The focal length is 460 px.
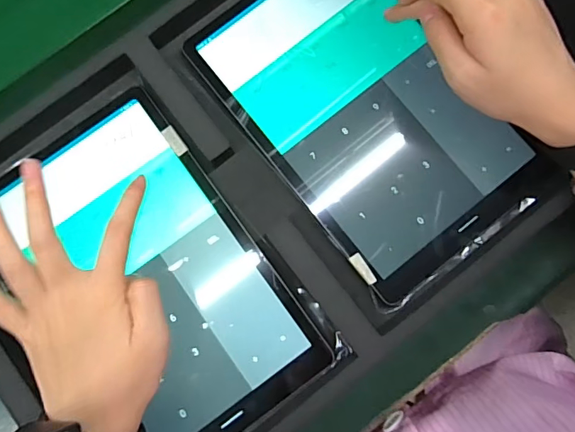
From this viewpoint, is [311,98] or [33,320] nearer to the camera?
[33,320]

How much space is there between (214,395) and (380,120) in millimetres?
233

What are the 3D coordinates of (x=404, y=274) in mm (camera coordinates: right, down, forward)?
(84, 41, 337)

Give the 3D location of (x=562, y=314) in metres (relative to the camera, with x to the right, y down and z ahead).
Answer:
(0.659, 0.234, 1.136)

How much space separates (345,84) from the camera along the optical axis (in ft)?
1.144

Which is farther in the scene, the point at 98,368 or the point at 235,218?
the point at 235,218

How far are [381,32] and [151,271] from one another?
0.249 metres

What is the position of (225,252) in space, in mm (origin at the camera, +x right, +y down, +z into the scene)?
(-46, 26, 339)

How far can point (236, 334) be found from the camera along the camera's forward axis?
1.095 feet

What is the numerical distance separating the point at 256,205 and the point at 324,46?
0.438 ft

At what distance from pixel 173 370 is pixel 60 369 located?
8.3cm

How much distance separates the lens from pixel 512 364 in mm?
347

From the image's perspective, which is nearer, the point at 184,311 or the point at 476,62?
the point at 476,62

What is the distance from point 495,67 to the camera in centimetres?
27.0

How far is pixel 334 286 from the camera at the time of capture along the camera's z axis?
31.9cm

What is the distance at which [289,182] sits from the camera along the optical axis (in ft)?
1.128

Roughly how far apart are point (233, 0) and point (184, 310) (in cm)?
24.2

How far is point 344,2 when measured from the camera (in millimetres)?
358

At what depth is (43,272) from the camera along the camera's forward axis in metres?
0.268

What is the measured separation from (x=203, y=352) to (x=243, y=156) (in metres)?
0.146

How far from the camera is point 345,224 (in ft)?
1.112
